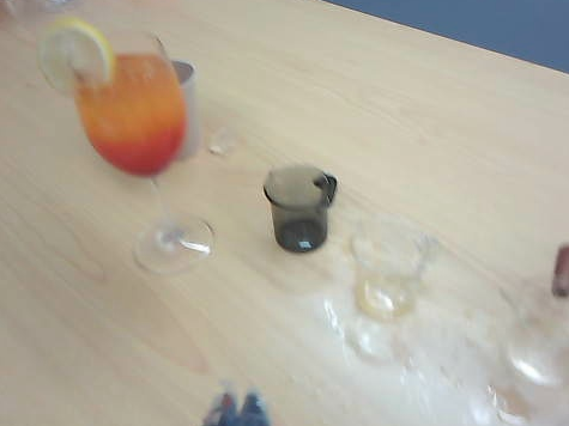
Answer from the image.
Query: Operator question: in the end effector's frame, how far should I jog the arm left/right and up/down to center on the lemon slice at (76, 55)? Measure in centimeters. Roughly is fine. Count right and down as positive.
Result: -15, 4
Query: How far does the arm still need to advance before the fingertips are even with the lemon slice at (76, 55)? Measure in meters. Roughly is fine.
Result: 0.31
